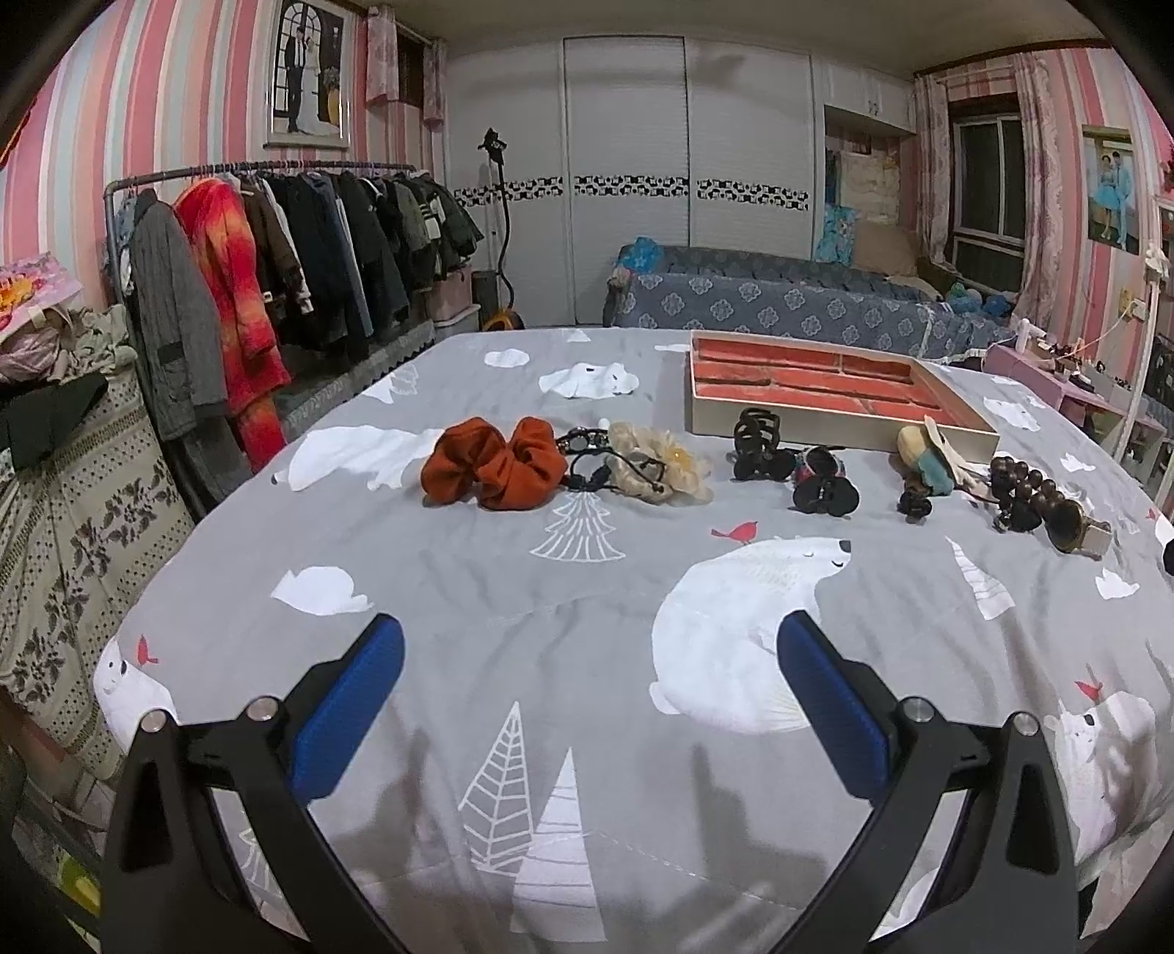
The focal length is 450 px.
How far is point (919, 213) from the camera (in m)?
2.385
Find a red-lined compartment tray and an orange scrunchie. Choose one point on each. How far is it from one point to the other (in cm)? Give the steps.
Red-lined compartment tray: pixel (829, 392), depth: about 46.2 cm
Orange scrunchie: pixel (515, 475), depth: about 29.6 cm
Offset in the image plane: about 34.1 cm
Depth offset = 46.2 - 29.6 = 16.6 cm
Total distance = sqrt(offset in the image plane^2 + depth offset^2) = sqrt(34.1^2 + 16.6^2) = 37.9 cm
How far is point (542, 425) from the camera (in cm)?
33.6
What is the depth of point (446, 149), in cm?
281.4
